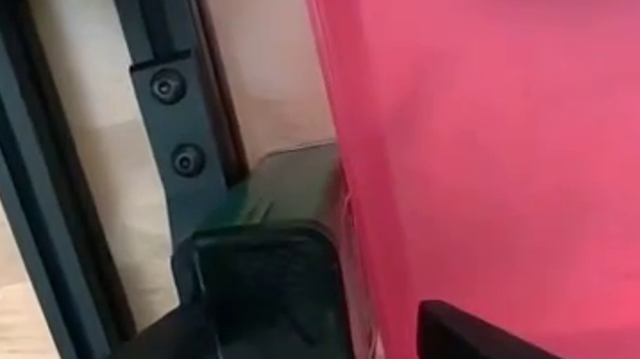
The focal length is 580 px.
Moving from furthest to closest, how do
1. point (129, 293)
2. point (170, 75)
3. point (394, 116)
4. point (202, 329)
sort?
point (129, 293)
point (394, 116)
point (170, 75)
point (202, 329)

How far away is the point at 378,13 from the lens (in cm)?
17.0

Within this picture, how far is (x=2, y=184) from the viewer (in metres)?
0.174

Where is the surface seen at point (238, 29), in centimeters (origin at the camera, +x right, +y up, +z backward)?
(-2.5, 4.5, -17.7)

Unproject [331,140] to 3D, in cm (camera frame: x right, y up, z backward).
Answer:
(0.3, 1.2, -18.3)

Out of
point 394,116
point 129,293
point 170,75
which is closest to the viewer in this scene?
point 170,75

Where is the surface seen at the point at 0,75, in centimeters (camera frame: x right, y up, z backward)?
(-9.6, 3.1, -16.6)

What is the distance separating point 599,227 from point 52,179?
0.167 meters

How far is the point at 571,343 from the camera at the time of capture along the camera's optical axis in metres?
0.190

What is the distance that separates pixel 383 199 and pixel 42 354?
0.479 ft

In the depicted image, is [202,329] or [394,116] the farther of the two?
[394,116]

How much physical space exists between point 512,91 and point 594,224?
47mm

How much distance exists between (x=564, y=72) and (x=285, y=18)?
0.260ft

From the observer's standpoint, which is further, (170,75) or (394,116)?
(394,116)

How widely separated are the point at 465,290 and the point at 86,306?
12.4 centimetres

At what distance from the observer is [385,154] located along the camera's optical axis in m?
0.180

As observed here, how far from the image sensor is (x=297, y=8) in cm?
17.4

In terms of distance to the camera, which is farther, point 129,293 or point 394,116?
point 129,293

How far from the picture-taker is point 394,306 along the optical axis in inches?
7.57

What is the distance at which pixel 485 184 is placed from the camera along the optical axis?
0.588 feet

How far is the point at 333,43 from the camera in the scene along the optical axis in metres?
0.174

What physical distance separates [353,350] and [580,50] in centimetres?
10.8

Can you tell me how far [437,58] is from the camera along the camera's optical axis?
172mm
